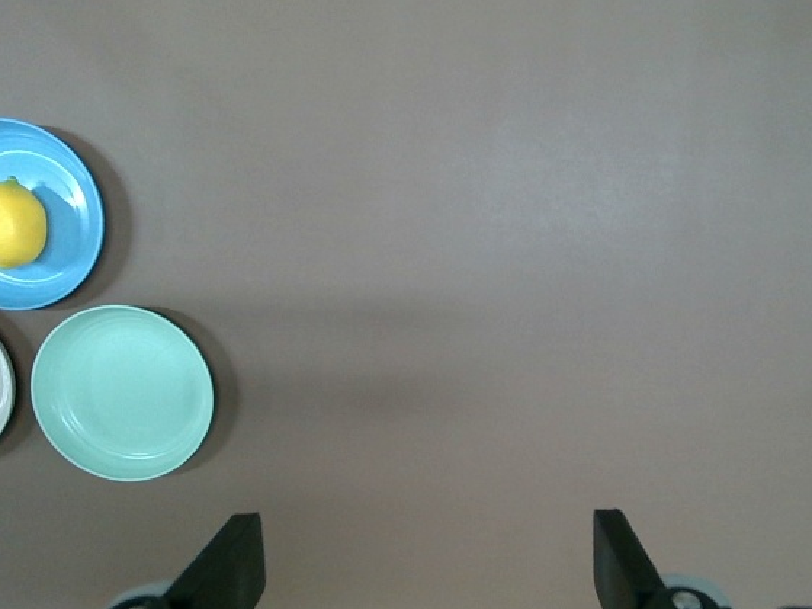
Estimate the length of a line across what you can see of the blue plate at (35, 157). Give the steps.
Physical span ≈ 17.6 cm
Opposite edges: (51, 134), (51, 303)
Span in pixels = 303 − 134 = 169 px
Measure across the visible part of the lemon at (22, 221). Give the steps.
Physical span ≈ 7.7 cm
Opposite edges: (22, 186), (22, 263)
Span in pixels = 263 − 186 = 77 px
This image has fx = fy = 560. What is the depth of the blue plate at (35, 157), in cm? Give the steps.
Distance from the camera = focal length × physical span ÷ span in pixels = 560 × 17.6 ÷ 169 = 58.3 cm
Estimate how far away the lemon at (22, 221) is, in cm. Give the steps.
Distance from the camera = focal length × physical span ÷ span in pixels = 560 × 7.7 ÷ 77 = 56.0 cm
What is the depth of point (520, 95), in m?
0.585
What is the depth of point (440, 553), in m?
0.658
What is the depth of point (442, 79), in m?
0.584
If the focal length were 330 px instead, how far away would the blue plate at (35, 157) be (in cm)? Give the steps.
Distance from the camera = focal length × physical span ÷ span in pixels = 330 × 17.6 ÷ 169 = 34.4 cm
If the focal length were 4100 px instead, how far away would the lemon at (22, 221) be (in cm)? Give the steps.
Distance from the camera = focal length × physical span ÷ span in pixels = 4100 × 7.7 ÷ 77 = 410.0 cm
